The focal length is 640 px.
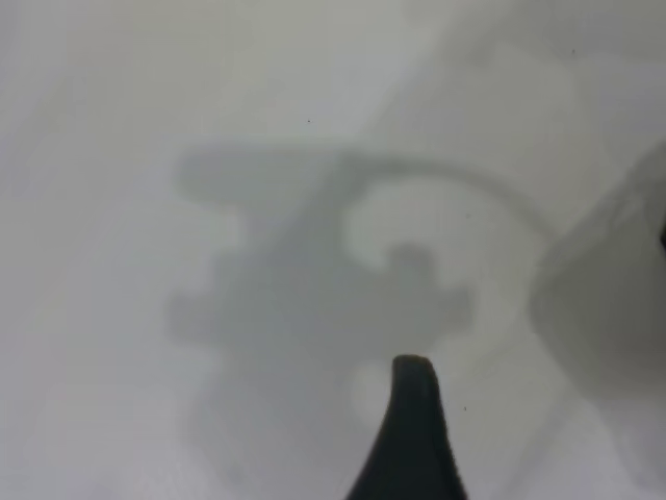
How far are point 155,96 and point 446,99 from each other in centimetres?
15.7

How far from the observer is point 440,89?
344 millimetres

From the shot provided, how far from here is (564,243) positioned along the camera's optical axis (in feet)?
1.153

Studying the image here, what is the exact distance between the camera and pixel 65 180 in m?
0.348

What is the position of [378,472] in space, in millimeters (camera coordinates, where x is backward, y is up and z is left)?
(-86, -29, -5)

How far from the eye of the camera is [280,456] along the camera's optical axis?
0.360 m

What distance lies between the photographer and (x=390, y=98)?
13.58 inches

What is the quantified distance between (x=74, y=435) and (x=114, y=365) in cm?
4.6

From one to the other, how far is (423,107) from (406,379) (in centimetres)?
25.5

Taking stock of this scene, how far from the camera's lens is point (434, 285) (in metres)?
0.353

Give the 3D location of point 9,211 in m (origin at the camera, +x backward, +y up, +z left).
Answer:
(-0.349, 0.025, 0.179)

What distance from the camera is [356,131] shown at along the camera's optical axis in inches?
13.63

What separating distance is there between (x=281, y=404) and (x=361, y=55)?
0.645 ft

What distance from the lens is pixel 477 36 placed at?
0.342 m

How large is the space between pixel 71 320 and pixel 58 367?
0.089 ft

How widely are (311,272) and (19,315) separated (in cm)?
16.2

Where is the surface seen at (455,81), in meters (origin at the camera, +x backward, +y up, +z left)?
(-0.344, 0.095, -0.062)

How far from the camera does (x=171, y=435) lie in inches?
14.11
